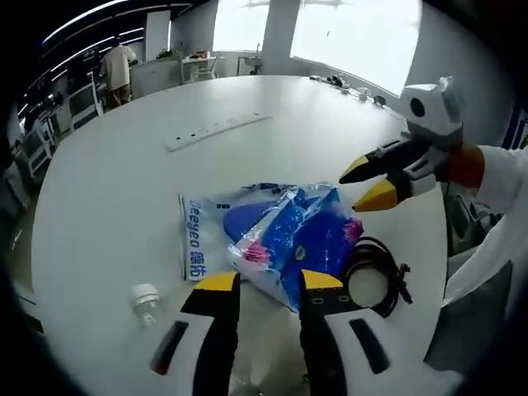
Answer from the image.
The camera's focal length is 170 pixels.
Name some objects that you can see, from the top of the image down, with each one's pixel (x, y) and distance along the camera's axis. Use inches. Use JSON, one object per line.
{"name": "chair", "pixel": [180, 59], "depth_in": 36.5}
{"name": "chair", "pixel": [210, 73], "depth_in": 76.9}
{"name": "white power strip", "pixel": [172, 143], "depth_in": 12.1}
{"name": "white wet wipes pack", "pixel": [208, 230], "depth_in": 7.4}
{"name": "blue plastic package", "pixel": [294, 233], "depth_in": 6.4}
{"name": "black coiled cable", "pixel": [368, 252], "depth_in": 7.7}
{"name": "clear plastic bottle", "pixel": [143, 301], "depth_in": 3.7}

